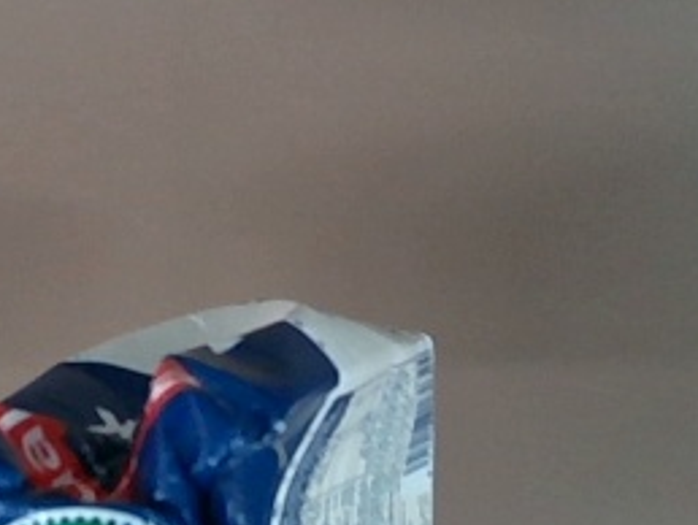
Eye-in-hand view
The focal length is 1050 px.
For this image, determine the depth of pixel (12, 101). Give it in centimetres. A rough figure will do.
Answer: 45 centimetres
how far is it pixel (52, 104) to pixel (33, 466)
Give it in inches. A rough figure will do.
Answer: 14 inches
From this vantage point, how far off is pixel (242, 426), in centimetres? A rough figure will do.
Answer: 12 centimetres
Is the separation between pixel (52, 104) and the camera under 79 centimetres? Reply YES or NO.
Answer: YES
